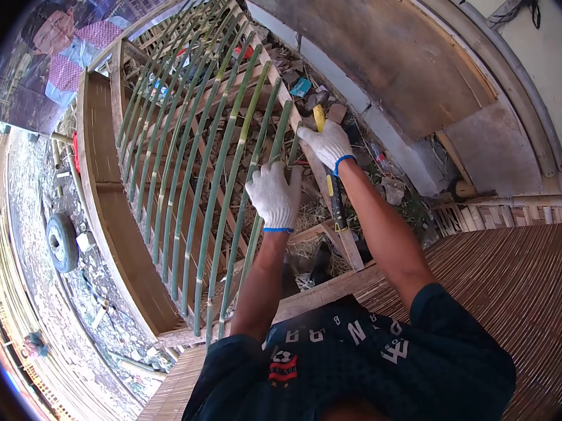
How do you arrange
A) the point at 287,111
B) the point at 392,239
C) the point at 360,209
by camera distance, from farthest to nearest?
the point at 287,111, the point at 360,209, the point at 392,239

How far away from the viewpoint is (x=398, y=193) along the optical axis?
44.88 inches

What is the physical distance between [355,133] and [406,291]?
114.4 cm

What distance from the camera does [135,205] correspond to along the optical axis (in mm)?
520

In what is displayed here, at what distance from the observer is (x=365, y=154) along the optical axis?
4.051ft

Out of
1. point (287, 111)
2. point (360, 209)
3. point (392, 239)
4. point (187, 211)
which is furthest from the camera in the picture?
point (187, 211)

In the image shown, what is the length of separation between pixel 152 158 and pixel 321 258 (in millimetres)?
1014

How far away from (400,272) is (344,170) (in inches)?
8.11

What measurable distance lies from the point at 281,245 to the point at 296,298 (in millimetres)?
171

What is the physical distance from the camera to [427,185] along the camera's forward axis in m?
0.97

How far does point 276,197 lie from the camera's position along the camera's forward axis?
428mm

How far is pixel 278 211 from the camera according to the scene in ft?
1.41

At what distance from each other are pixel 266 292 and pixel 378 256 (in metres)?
0.21

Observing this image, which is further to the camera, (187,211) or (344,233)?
(187,211)

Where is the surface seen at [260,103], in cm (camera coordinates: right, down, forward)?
(-13.7, -68.4, 125.7)

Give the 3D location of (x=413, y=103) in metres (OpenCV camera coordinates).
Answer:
(0.574, -0.473, 0.733)

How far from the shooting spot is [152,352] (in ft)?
4.49

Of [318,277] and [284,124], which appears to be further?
[318,277]

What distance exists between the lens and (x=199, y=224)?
4.478 ft

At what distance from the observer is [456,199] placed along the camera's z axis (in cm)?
86.8

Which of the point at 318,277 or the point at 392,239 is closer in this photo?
the point at 392,239

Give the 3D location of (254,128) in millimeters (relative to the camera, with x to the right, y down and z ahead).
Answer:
(-169, -503, 1256)

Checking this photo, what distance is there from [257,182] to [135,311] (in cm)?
60.9
